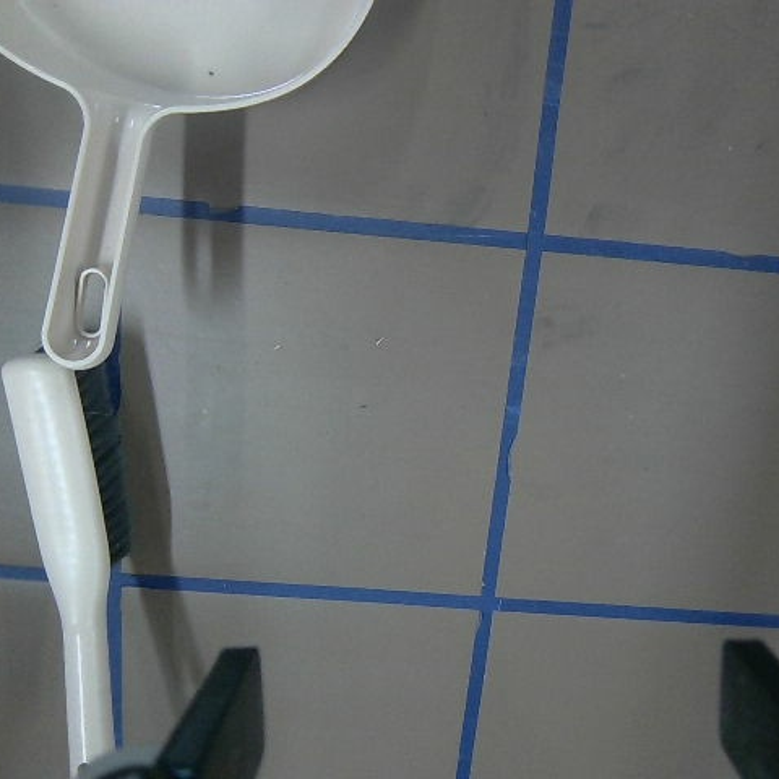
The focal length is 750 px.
Check the distance from my fingertips to the dustpan handle near column 81, row 315.
Answer:
29.1 cm.
In the wrist image, what vertical offset does the brush have from the end effector's pointing axis?
Answer:
Up by 2.5 cm.
left or right of the jaws: the brush
Answer:
Left.
